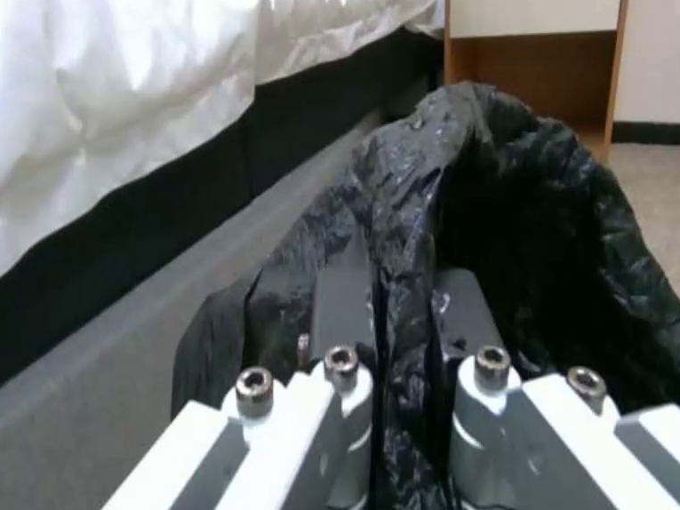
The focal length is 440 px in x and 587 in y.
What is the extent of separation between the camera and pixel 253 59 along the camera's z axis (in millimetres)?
525

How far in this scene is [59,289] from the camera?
414mm

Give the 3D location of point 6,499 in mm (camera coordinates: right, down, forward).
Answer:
(-288, 159, 375)

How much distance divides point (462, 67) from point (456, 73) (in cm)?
4.2

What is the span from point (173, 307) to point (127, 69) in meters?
0.20

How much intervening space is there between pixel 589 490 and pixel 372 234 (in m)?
0.07

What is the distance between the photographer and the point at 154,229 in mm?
499

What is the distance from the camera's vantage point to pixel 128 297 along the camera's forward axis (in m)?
0.48

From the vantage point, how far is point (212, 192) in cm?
57.5

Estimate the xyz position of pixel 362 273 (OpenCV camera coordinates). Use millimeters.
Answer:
(6, 4, 116)

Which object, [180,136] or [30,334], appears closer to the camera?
[30,334]

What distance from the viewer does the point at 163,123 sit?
44.4 centimetres

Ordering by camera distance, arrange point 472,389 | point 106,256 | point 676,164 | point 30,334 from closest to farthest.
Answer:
1. point 472,389
2. point 30,334
3. point 106,256
4. point 676,164

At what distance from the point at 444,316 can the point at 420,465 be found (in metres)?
0.03

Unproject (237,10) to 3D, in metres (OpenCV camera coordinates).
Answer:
(-0.113, -0.202, 0.482)

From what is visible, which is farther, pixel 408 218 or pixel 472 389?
pixel 408 218

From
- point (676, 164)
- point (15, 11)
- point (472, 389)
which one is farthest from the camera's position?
point (676, 164)

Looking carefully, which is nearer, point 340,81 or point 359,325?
point 359,325

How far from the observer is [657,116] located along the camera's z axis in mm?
1236

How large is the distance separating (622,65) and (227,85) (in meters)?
1.23

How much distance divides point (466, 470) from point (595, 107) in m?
1.35

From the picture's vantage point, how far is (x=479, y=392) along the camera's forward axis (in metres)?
0.08

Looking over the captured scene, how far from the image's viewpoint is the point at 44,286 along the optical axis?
402mm
